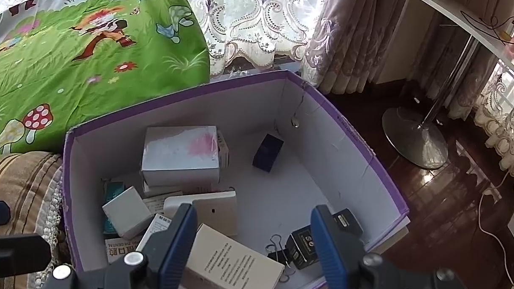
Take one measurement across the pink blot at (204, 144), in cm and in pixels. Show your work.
Actual size ≈ 3.2 cm
Endpoints: (189, 144), (216, 144)
Apparent size = 216 - 189 = 27 px
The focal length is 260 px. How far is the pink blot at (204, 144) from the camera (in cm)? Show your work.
Distance from the camera = focal length · actual size / apparent size = 260 · 3.2 / 27 = 30.8 cm
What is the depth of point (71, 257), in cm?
15.7
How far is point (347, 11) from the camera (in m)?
0.848
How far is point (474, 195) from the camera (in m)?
1.065
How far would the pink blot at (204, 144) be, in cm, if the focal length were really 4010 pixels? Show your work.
Distance from the camera = focal length · actual size / apparent size = 4010 · 3.2 / 27 = 475.3 cm
